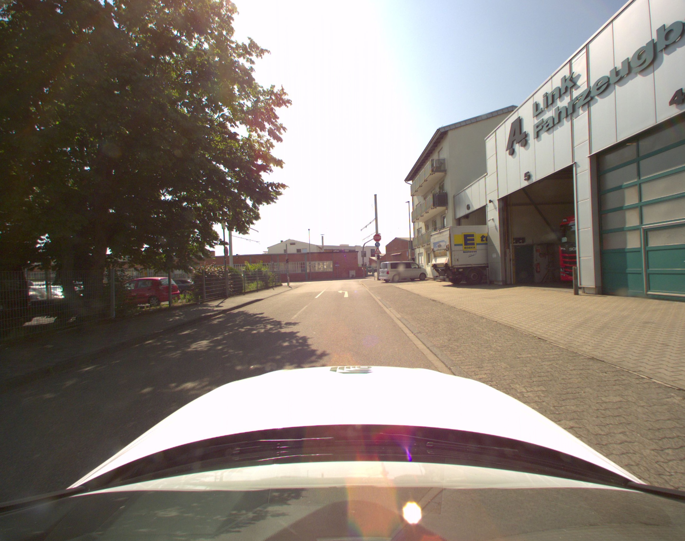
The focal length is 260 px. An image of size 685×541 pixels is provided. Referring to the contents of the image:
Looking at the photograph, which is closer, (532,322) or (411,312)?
(532,322)

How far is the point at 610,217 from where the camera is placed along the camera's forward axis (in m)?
8.50

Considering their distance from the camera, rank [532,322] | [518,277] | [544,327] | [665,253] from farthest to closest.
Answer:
[518,277], [665,253], [532,322], [544,327]

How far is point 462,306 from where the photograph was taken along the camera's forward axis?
8.58m

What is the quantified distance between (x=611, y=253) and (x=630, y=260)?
62cm

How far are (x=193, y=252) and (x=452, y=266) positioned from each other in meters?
14.6

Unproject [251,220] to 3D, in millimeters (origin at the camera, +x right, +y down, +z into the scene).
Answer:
(-4465, -2232, 12008)

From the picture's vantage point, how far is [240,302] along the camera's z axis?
1257 cm

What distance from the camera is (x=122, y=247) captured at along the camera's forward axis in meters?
8.42

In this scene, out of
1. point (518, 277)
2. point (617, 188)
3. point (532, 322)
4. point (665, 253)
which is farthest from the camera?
point (518, 277)

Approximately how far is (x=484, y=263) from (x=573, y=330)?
11245mm

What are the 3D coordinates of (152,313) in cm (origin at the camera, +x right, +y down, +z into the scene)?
(-706, 158, 928)

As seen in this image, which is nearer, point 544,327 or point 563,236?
point 544,327

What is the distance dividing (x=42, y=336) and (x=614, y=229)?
16149 mm

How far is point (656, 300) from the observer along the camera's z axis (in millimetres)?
6977

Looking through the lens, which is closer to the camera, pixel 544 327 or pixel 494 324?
pixel 544 327

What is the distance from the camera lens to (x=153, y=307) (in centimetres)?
1099

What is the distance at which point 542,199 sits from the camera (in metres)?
15.0

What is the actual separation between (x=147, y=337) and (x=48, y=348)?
160cm

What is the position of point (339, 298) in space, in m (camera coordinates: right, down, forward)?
(-0.39, 1.51, 13.12)

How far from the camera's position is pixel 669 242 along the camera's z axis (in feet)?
22.8

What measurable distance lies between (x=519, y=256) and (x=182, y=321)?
16.9 metres

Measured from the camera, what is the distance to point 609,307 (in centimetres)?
659
